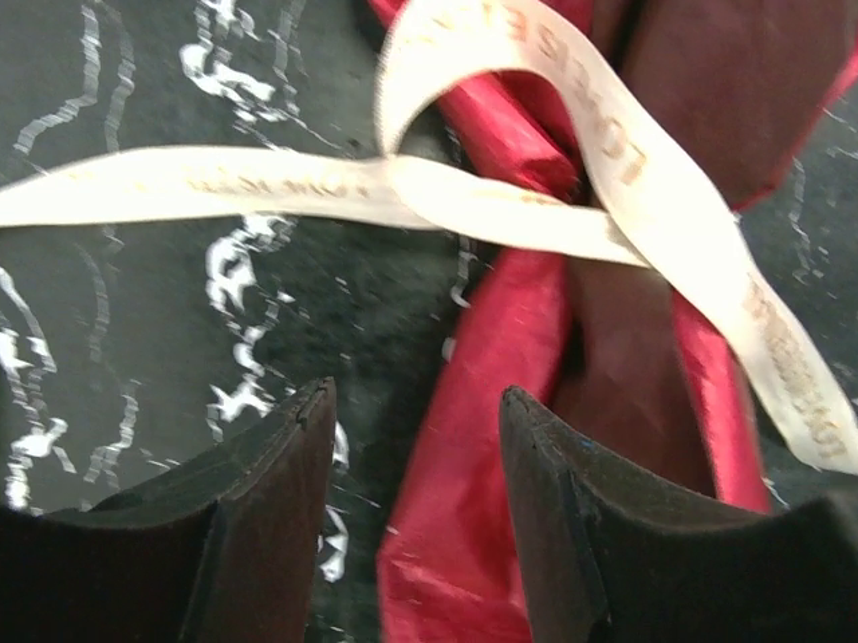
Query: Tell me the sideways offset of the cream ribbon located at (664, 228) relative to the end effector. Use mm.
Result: 67 right
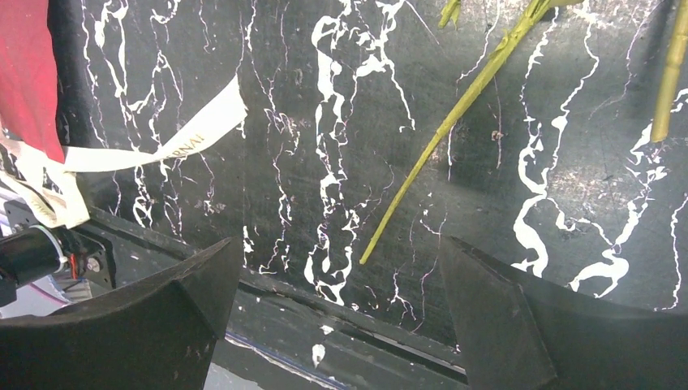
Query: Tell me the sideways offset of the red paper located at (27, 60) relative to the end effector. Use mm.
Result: 304 left
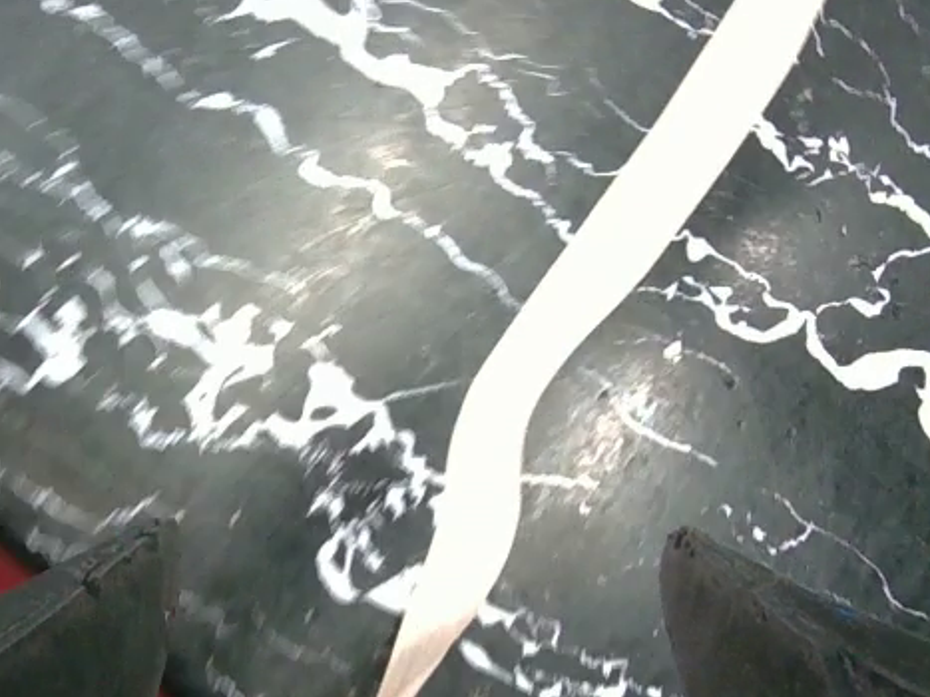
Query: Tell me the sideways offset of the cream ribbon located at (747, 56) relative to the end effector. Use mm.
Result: 99 right
